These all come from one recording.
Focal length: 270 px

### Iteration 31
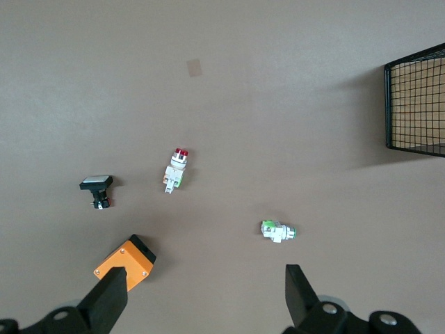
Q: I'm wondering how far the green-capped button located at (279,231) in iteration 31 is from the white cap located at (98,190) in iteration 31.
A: ~34.7 cm
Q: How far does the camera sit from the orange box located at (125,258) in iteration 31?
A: ~48.2 cm

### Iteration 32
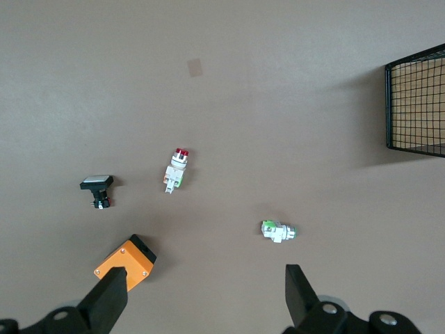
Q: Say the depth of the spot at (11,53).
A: ~47.9 cm
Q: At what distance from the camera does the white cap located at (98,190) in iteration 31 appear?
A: ~49.9 cm
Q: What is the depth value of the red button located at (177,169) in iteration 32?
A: ~49.2 cm
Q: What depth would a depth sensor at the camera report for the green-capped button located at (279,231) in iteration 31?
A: ~50.5 cm
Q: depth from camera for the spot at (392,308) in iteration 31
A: ~58.3 cm
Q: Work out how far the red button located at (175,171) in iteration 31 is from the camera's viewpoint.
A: ~49.0 cm
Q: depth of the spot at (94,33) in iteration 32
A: ~47.5 cm
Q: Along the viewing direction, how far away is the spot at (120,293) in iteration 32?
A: ~14.3 cm
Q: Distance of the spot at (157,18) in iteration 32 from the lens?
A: ~47.1 cm
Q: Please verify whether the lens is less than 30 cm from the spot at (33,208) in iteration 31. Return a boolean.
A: false
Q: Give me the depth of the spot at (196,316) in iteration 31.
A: ~58.2 cm
